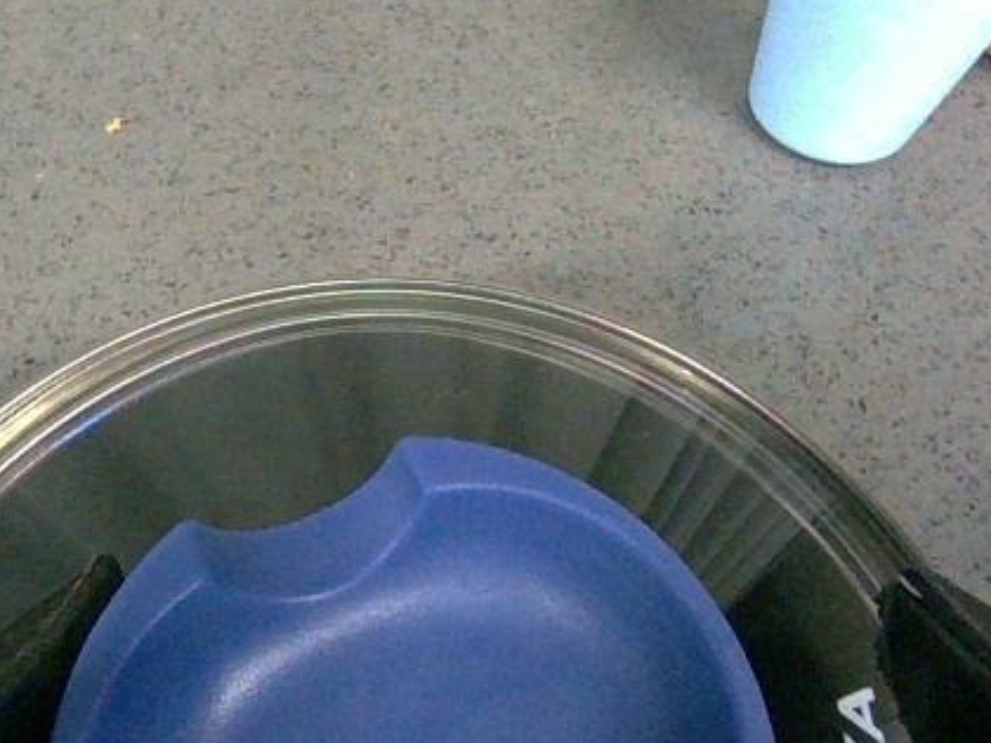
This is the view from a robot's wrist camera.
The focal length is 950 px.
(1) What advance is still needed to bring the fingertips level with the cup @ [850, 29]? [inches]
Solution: Approx. 8.3 inches.
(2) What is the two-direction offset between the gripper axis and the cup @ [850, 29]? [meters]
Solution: It's 0.120 meters to the right and 0.026 meters up.
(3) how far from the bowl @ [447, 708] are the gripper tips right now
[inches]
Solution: I'd put it at 0.7 inches.
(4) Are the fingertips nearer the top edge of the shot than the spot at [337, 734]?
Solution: Yes.
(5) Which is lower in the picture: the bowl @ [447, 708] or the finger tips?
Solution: In the picture, the bowl @ [447, 708] appears lower than the finger tips.
